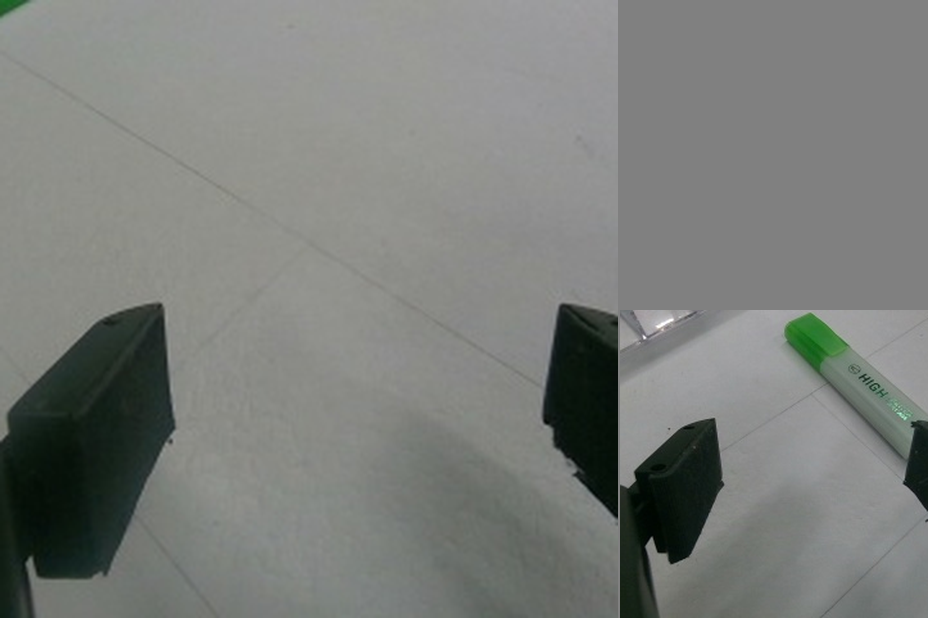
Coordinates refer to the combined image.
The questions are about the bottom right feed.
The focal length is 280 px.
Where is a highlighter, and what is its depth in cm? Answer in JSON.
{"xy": [858, 382], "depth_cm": 15.6}
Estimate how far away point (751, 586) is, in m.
0.121
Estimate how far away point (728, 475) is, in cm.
14.5
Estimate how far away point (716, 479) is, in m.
0.102
